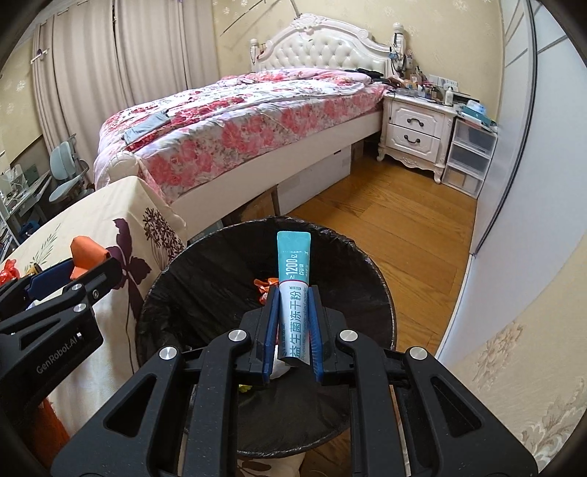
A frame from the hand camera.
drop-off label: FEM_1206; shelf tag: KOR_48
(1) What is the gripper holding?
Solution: It is holding a slim teal-and-white packet between its blue fingertips.
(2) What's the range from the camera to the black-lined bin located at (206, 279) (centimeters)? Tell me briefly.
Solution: Approximately 28.1 cm.
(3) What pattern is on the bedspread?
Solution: The bedspread has a pink and red floral pattern on a pale background.
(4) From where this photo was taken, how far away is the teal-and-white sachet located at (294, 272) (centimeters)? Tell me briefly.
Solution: It's roughly 12.9 cm from the lens.
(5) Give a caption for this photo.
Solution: A gripper holds a teal-and-white packet over a black-lined bin in a bedroom.
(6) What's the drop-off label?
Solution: FEM_1206
